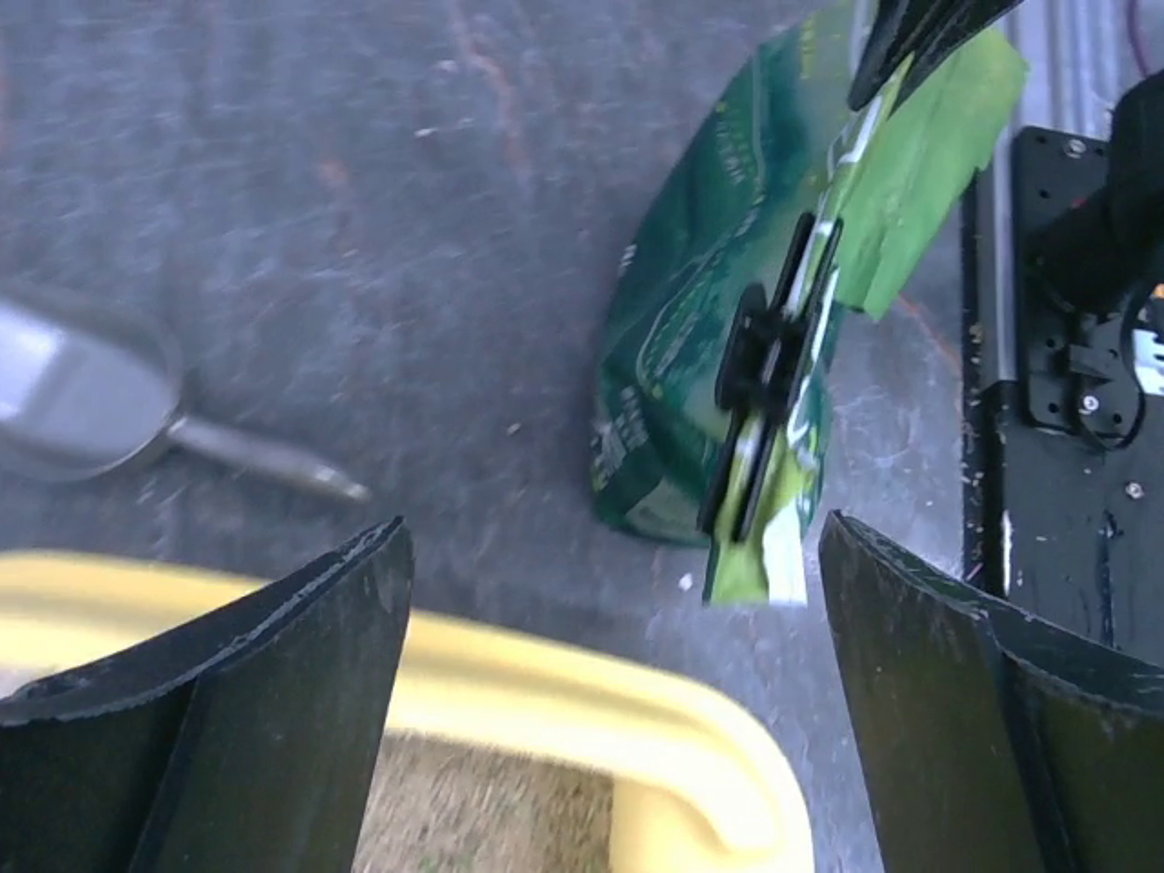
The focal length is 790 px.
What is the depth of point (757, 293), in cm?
22.0
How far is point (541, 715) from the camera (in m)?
0.266
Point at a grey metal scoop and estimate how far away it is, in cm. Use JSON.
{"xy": [33, 368], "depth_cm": 36.5}
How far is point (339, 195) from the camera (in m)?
0.426
